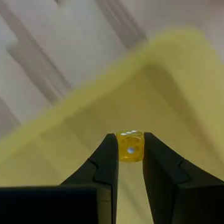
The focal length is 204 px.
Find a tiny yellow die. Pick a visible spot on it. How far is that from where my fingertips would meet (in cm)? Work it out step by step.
Where the fingertips would meet: at (134, 145), depth ≈ 10.9 cm
Tiny yellow die: at (129, 146), depth ≈ 10.0 cm
Forward = object depth − fingertip depth = 10.0 − 10.9 = -0.9 cm
Right of the fingertips ≈ -0.3 cm
Down from the fingertips ≈ -0.1 cm
Total distance = √(forward² + right² + down²) = √((-0.9)² + (-0.3)² + (-0.1)²) = 1.0 cm
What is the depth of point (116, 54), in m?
0.167
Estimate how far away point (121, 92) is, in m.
0.170
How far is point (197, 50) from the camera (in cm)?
16.5
